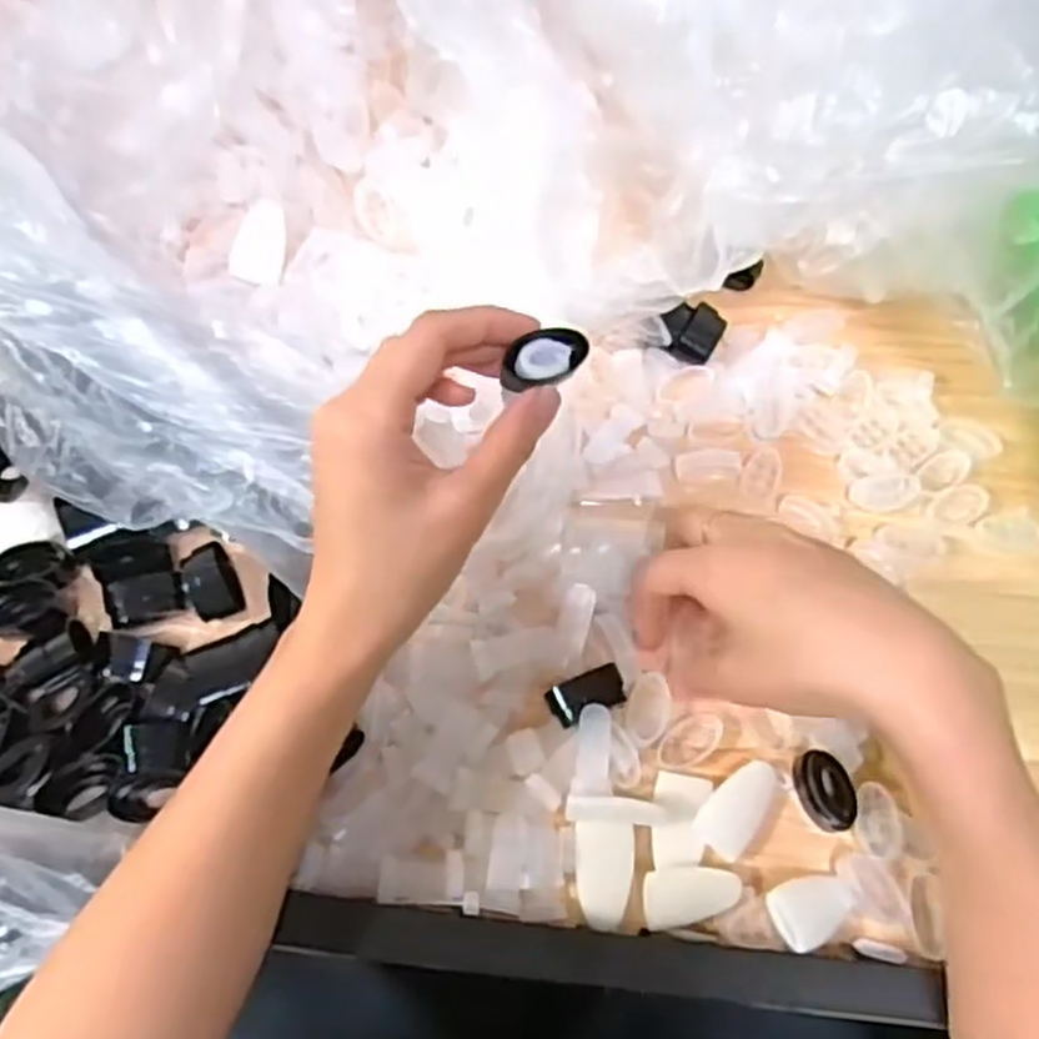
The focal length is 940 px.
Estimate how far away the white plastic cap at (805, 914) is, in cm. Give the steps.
Edge pixels: (765, 902), (856, 902)
Actual size: about 3.6 cm
Size in the image = 856 - 765 = 91 px
Distance = focal length * actual size / size in the image = 940 * 3.6 / 91 = 37.2 cm
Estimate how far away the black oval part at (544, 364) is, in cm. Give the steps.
Edge pixels: (500, 367), (589, 348)
Actual size: about 3.5 cm
Size in the image = sqrt((589 - 500)^2 + (367 - 348)^2) = 91 px
Distance = focal length * actual size / size in the image = 940 * 3.5 / 91 = 36.2 cm
